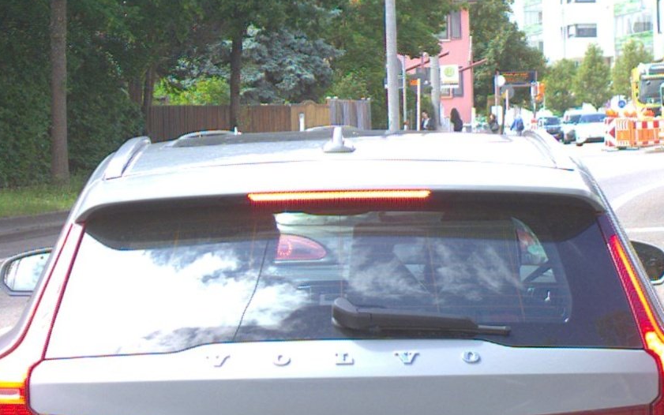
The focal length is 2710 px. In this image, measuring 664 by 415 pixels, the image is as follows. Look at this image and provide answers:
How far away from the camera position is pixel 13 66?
5562 centimetres

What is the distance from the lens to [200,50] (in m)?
68.4

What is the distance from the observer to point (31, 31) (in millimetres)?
56625

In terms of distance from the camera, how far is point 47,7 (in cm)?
5785

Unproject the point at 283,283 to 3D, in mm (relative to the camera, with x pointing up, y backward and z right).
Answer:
(-180, -6435, -117)

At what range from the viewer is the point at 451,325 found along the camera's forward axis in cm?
720

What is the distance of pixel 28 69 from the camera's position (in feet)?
187

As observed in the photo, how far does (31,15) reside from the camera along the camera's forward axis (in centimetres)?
5688

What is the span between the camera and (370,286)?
278 inches

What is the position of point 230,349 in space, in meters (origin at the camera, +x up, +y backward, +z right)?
(-0.31, -6.05, -0.23)

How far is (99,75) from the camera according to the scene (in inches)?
2354

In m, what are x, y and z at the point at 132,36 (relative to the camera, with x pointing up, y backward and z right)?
(3.76, -59.67, -4.42)
